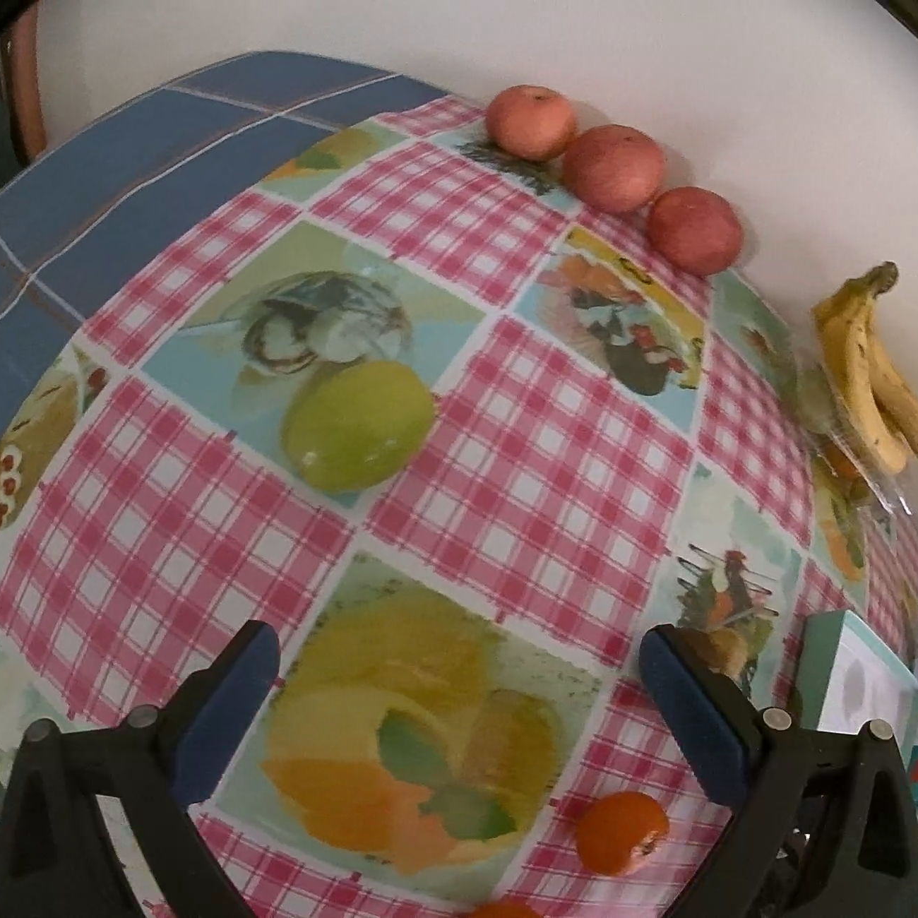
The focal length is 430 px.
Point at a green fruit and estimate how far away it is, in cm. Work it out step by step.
Location: (359, 426)
Edge pixels: (293, 468), (423, 384)
Apparent span = √((423 − 293)² + (468 − 384)²) = 155 px
Physical span ≈ 4.9 cm
Distance = focal length × physical span / apparent span = 430 × 4.9 / 155 = 13.6 cm
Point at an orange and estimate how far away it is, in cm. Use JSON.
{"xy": [622, 834], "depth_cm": 11.0}
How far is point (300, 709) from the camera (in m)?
0.12
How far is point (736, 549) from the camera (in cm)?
19.2
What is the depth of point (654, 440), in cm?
19.3
